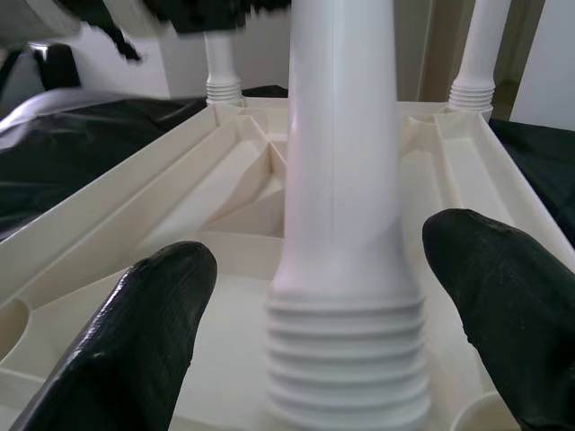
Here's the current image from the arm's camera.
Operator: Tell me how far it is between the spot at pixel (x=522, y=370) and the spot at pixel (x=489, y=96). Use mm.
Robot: 405 mm
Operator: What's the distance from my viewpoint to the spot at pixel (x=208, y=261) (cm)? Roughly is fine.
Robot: 9 cm
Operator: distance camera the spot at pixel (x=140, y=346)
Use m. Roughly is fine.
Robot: 0.06 m
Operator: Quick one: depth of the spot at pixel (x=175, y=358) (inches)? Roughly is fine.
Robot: 3 in
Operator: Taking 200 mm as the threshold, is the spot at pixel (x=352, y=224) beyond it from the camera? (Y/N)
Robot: N
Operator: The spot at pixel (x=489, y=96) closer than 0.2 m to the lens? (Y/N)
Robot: N
